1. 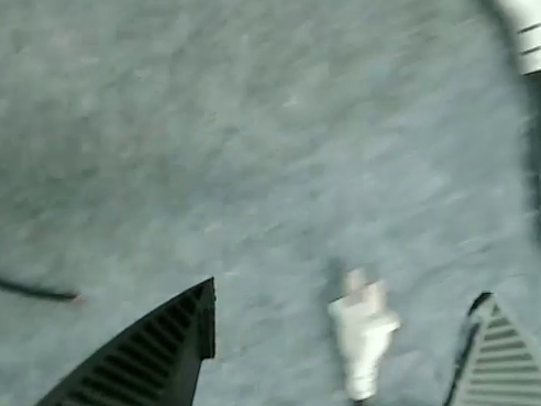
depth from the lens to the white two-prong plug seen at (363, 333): 184 mm
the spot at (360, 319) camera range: 189 mm
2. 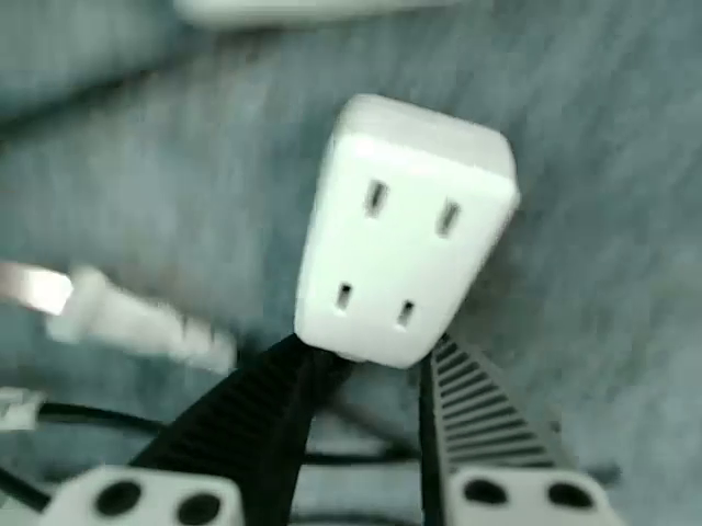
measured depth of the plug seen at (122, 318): 107 mm
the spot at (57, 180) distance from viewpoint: 89 mm
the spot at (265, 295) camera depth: 107 mm
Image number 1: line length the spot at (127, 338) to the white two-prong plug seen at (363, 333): 107 mm
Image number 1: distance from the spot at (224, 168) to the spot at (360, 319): 78 mm
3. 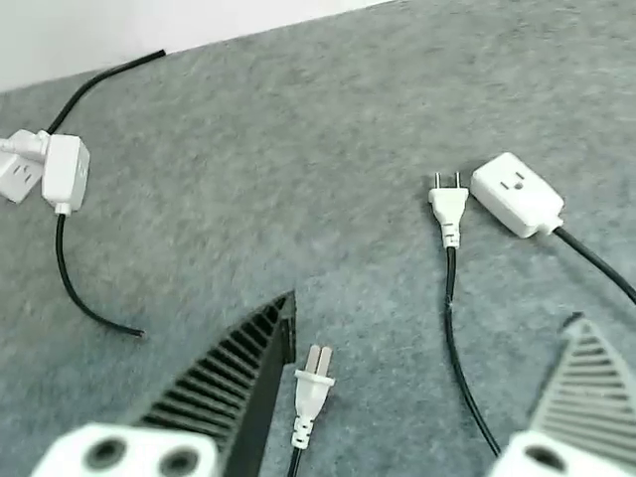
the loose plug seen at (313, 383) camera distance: 238 mm
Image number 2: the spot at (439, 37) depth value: 80 mm
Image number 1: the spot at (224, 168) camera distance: 194 mm
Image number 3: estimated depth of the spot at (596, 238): 268 mm
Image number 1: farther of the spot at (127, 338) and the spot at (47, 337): the spot at (47, 337)
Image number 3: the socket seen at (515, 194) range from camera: 265 mm
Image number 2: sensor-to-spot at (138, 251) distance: 99 mm
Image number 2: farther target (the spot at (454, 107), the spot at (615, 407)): the spot at (615, 407)
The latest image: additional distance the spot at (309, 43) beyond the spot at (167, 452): 300 mm
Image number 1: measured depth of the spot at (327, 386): 209 mm
